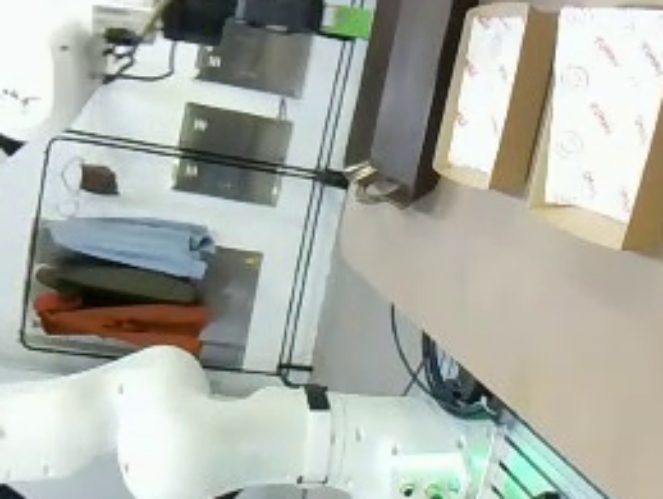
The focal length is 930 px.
The z-distance from the camera to pixel <439, 34> is 0.889 m.
Pixel <431, 497> appears at a camera distance of 0.998 m.
In camera coordinates, pixel <31, 339> has a depth of 4.212 m.
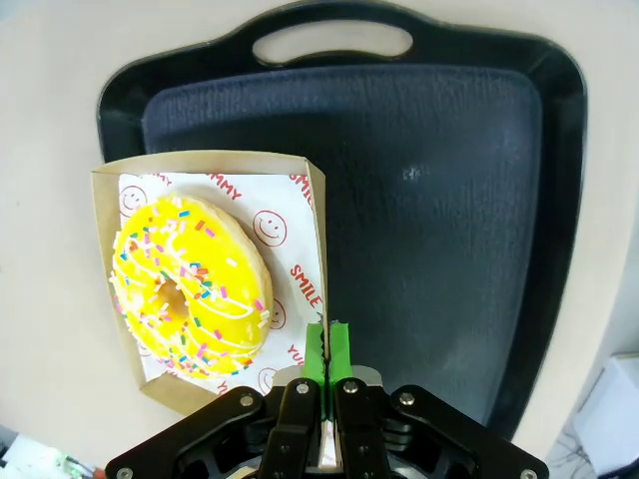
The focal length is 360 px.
The z-distance from the camera to the yellow iced donut at pixel <191, 289> is 0.144 m.
Pixel <520, 189> appears at a camera distance of 0.199 m.
In camera coordinates, pixel <378, 274> has a depth of 0.228 m.
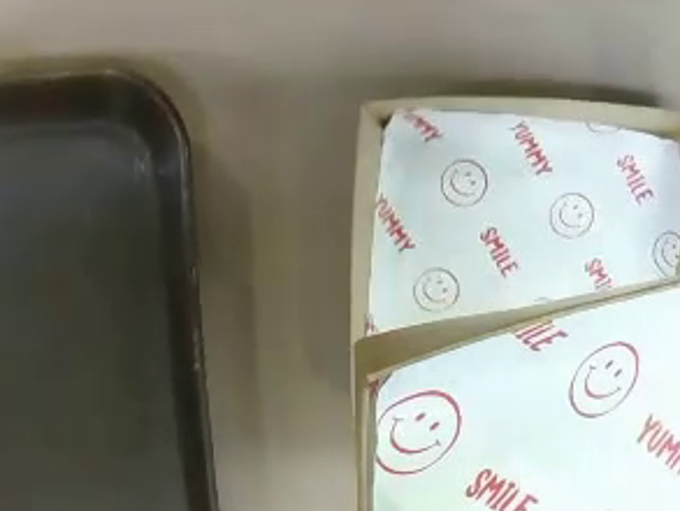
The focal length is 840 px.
The z-distance from the camera to the held box at pixel <637, 477> is 0.170 m.
Pixel <126, 38> appears at a camera distance of 0.310 m.
In camera coordinates, pixel <416, 447> has a depth of 0.147 m.
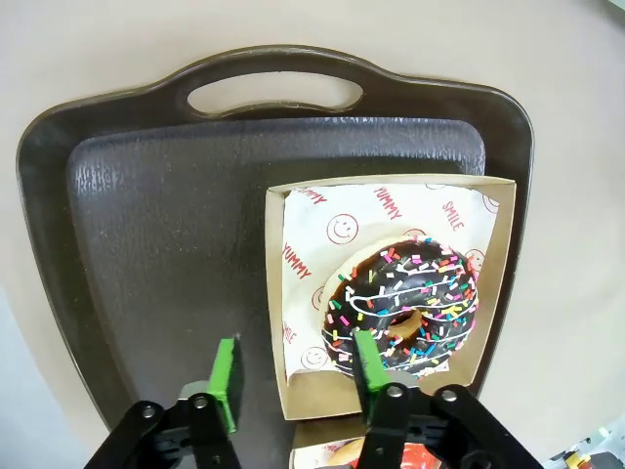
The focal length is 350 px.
The z-distance from the camera to the sprinkled donut at pixel <403, 305> is 0.176 m.
The handle at pixel <275, 62> appears at a camera distance of 0.139 m.
In camera coordinates, pixel <13, 134> has a depth of 0.159 m.
